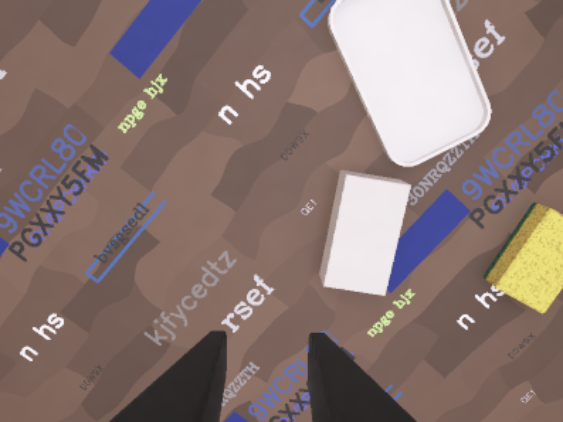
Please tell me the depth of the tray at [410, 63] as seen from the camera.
around 17.2 in
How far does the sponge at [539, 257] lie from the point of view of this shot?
around 17.8 in
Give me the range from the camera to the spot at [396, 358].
around 19.8 in
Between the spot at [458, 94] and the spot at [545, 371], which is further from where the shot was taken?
the spot at [545, 371]
